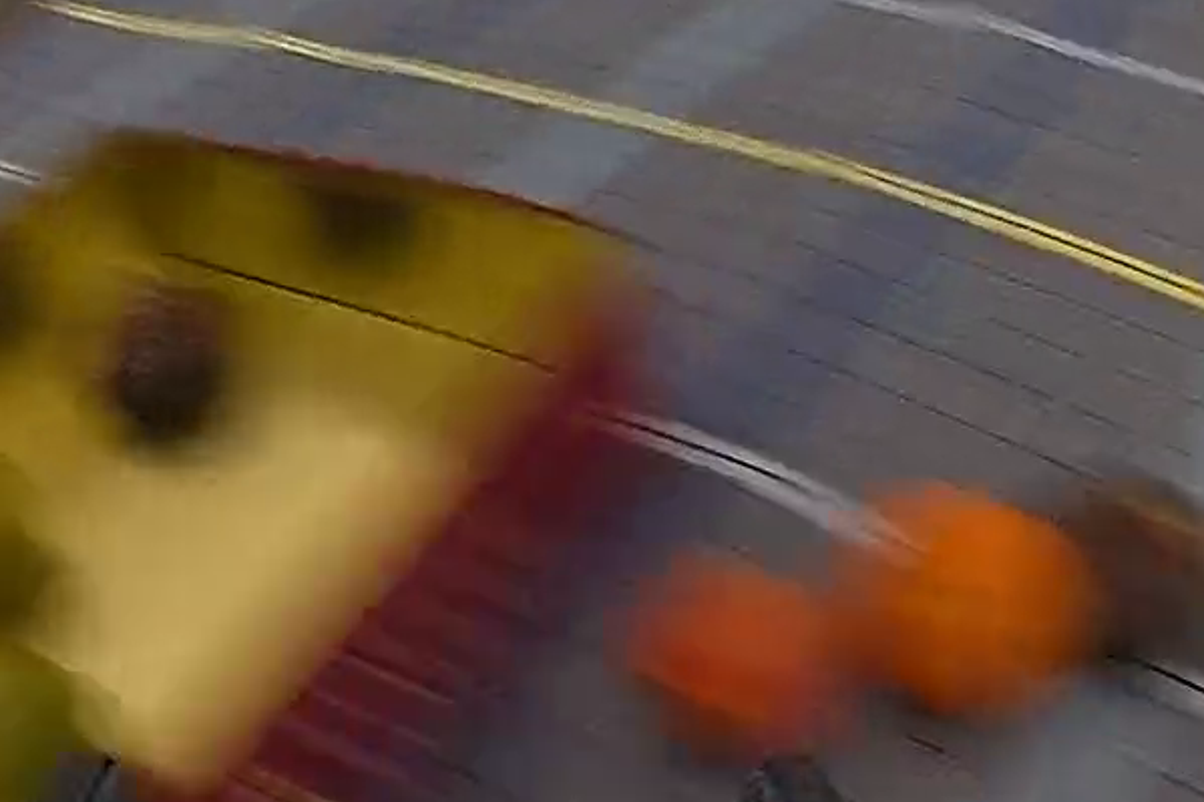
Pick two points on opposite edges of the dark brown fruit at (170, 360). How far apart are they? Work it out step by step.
True size ≈ 4.1 cm
Opposite edges: (156, 445), (183, 287)
Size in the image = √((183 - 156)² + (445 - 287)²) = 160 px
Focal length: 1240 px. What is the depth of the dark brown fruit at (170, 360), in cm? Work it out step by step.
Depth = focal length × true size / size in the image = 1240 × 4.1 / 160 = 31.8 cm
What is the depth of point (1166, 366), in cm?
24.3
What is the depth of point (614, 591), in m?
0.237
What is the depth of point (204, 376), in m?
0.303
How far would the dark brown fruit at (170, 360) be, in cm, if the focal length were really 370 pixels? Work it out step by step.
Depth = focal length × true size / size in the image = 370 × 4.1 / 160 = 9.5 cm
